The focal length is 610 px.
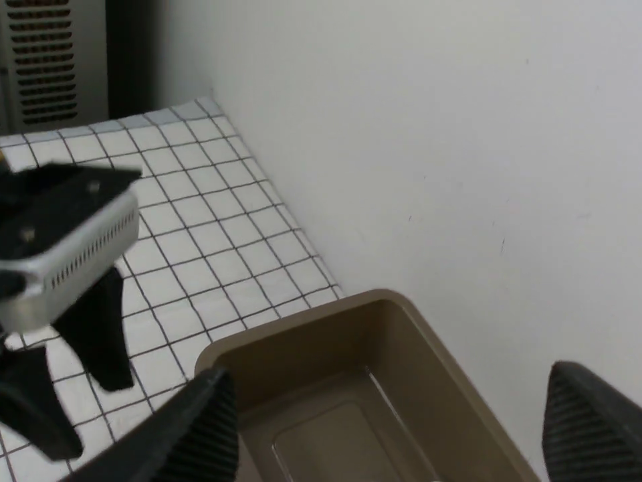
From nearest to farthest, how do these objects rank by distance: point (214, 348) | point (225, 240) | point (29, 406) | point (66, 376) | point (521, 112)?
point (29, 406), point (521, 112), point (214, 348), point (66, 376), point (225, 240)

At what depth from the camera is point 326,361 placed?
629 mm

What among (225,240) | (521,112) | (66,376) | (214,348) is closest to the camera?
(521,112)

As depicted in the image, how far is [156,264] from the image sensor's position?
0.698 meters

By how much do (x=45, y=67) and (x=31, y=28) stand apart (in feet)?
0.222

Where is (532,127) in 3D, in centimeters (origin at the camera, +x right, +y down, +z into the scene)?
(15.9, -8.6, 44.8)

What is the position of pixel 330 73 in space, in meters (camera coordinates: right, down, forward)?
(0.010, -0.181, 0.664)

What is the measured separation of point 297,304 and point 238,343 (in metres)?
0.169

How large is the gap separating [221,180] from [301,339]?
1.038 ft

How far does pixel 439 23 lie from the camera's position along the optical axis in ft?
1.658

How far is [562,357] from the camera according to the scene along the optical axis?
0.474 m

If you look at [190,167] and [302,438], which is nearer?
[302,438]

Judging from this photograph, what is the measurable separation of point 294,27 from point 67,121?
51.7 centimetres

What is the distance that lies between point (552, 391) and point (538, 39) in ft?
1.234

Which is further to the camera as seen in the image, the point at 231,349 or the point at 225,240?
the point at 225,240

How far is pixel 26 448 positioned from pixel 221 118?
533 millimetres

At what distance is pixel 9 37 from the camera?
889 mm

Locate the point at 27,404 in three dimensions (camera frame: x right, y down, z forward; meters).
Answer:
(-0.138, 0.077, 0.299)

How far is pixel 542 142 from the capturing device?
44.4 cm

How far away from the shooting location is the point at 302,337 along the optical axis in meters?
0.584

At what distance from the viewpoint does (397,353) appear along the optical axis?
623mm

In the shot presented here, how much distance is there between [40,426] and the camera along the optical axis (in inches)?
12.27

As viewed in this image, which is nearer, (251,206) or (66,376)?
(66,376)
